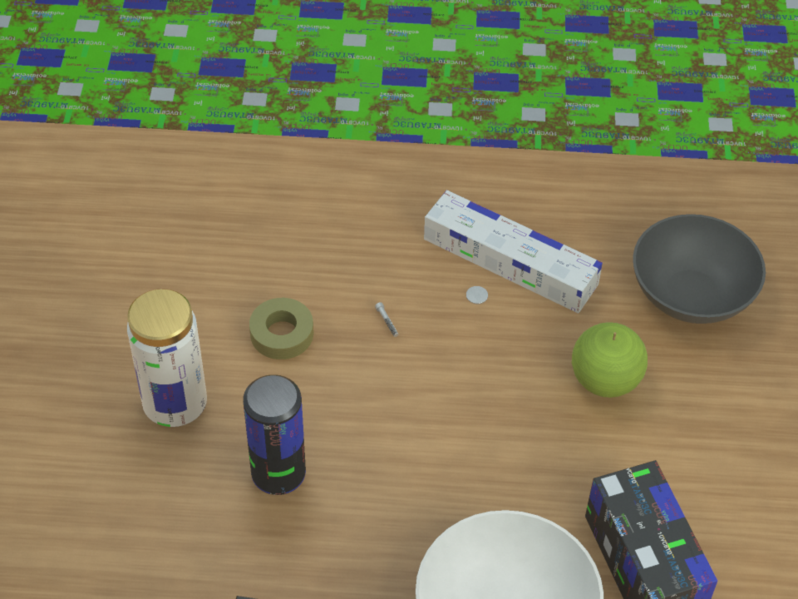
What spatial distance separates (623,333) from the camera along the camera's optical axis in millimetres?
1560

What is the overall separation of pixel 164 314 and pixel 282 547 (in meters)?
0.246

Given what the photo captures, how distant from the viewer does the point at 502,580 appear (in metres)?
1.462

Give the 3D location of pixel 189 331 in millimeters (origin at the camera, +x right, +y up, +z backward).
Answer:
(-195, -30, -1472)

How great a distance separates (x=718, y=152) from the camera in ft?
8.675

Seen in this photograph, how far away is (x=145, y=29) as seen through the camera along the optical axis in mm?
2806

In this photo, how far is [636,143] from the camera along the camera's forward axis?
104.50 inches

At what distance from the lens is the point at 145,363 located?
1478 mm

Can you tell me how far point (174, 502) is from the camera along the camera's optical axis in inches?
59.53

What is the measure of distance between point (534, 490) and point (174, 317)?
38.4 cm

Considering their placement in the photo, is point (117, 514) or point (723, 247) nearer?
point (117, 514)

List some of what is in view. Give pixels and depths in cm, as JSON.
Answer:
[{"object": "jar", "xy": [167, 357], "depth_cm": 146.6}, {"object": "bowl", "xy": [698, 268], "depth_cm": 169.3}]

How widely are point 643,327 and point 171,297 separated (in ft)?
1.644

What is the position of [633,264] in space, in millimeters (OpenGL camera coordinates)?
(244, 37, -1640)

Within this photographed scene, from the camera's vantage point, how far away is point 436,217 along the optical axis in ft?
5.532

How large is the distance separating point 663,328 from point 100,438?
0.589m

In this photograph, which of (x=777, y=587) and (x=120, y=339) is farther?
(x=120, y=339)

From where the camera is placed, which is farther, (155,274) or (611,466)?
(155,274)
